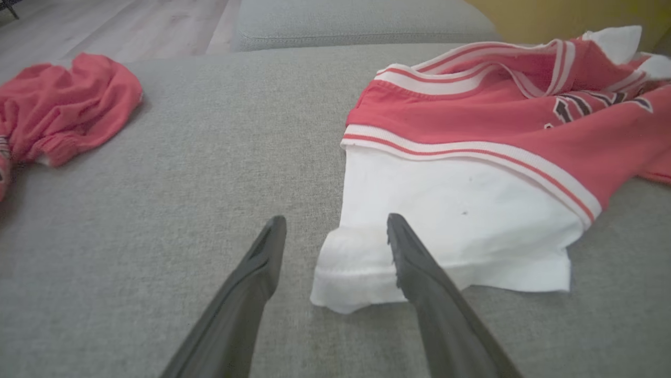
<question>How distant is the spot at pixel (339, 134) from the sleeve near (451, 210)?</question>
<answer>Looks like 9.6 cm.</answer>
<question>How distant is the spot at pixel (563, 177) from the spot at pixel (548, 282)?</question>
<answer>Looks like 5.6 cm.</answer>
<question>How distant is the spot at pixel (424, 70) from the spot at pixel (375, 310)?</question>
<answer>Looks like 19.4 cm.</answer>
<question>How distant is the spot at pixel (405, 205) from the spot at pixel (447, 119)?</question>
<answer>Looks like 7.8 cm.</answer>
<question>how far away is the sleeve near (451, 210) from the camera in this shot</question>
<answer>Somewhere near 13.1 cm.</answer>
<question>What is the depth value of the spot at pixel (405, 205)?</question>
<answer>Depth: 13.9 cm.</answer>
